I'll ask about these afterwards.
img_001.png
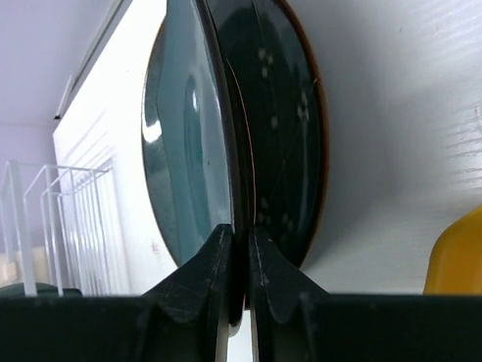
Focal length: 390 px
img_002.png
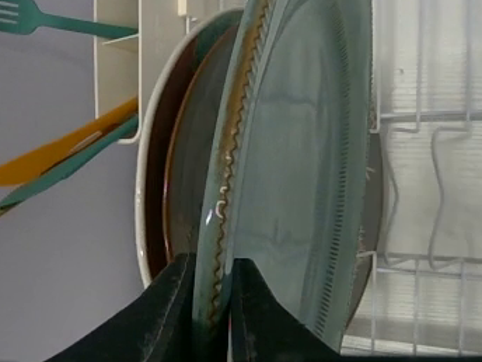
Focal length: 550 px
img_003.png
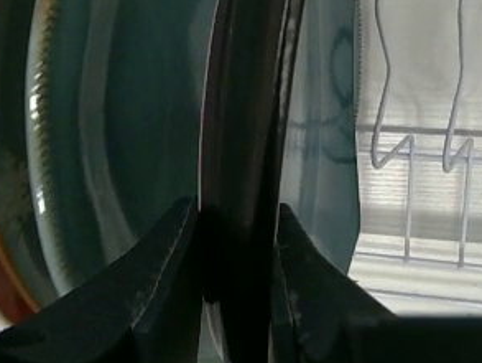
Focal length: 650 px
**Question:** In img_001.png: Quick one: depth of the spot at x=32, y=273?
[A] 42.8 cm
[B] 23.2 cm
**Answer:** [A] 42.8 cm

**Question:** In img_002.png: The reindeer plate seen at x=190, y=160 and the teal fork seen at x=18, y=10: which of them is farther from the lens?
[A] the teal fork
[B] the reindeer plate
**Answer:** [A] the teal fork

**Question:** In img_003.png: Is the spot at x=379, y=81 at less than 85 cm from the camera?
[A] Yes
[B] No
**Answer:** [A] Yes

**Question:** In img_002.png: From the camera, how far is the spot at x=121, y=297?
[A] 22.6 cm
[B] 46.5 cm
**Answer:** [B] 46.5 cm

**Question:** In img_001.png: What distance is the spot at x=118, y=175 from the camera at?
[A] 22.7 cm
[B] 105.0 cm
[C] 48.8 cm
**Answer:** [C] 48.8 cm

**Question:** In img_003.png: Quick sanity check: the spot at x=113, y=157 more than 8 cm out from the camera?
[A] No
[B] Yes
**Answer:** [B] Yes

